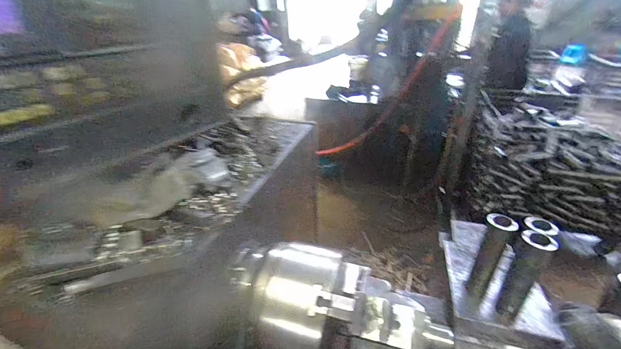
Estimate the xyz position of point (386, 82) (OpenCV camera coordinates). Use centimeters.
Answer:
(62.0, -75.2, 239.2)

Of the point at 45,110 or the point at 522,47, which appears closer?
the point at 45,110

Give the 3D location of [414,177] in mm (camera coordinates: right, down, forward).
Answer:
(799, 24, 2249)

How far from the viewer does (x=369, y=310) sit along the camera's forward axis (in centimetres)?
44.9

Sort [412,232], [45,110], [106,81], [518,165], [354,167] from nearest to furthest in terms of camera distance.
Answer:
[45,110] → [106,81] → [518,165] → [412,232] → [354,167]

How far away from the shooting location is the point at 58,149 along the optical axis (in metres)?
0.408

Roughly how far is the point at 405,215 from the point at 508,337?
1.617m

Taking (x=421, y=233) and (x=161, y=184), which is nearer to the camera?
(x=161, y=184)

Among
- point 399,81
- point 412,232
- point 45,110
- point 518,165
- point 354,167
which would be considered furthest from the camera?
point 354,167

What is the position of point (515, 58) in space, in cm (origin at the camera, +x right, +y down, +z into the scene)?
(159.3, -90.0, 228.3)

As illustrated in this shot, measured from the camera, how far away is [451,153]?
2.079 m

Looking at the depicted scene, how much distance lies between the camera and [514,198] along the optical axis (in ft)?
5.970

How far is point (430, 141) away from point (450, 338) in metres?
1.899

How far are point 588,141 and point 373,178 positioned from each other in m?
1.373

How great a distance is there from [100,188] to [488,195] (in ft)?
6.790

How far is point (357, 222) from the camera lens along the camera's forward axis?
225.9 cm

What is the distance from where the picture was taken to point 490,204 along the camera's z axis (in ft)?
6.231

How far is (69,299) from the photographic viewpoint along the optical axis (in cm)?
36.1

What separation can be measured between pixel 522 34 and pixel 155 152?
2.624 m

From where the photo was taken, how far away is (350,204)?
2.305m

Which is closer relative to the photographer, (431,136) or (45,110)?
(45,110)

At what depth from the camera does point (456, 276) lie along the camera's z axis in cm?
66.5

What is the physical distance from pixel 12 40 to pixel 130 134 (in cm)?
16.5
